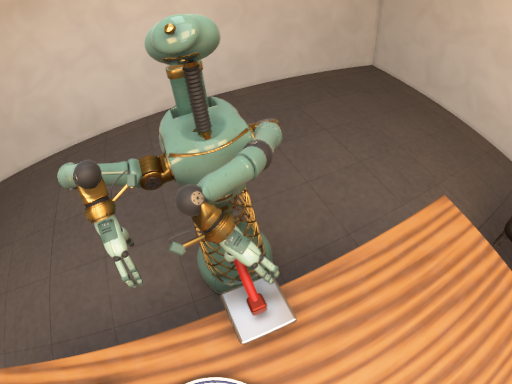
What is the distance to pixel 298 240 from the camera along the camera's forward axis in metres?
1.56

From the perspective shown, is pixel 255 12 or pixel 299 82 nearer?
pixel 255 12

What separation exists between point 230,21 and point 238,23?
0.09 metres

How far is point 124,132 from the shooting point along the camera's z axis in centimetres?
254.6

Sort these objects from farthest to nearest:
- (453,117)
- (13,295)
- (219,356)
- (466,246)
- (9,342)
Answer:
(453,117) > (13,295) > (9,342) > (466,246) > (219,356)

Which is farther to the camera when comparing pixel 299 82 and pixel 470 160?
pixel 299 82

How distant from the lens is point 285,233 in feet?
5.25

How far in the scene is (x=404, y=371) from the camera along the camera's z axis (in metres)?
0.43

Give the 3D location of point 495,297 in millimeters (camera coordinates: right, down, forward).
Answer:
(681, 300, 496)

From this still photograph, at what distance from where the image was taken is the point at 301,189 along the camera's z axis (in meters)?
1.84

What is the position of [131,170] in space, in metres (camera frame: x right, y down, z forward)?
(-0.332, -0.057, 0.655)

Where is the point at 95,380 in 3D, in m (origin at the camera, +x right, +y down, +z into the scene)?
(-0.385, 0.452, 0.443)

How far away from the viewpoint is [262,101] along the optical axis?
2.74 meters

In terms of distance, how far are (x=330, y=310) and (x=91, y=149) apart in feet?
8.99

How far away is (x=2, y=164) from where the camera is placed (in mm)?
2135

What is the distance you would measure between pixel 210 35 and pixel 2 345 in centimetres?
223.1

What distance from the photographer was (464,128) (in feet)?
7.62

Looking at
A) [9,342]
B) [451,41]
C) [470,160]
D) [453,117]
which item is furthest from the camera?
[453,117]

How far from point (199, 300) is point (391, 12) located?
3922 mm

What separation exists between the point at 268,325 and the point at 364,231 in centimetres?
125.3

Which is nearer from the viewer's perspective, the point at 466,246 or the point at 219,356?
the point at 219,356

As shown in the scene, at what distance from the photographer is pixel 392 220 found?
63.05 inches

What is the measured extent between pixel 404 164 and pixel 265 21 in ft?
6.80
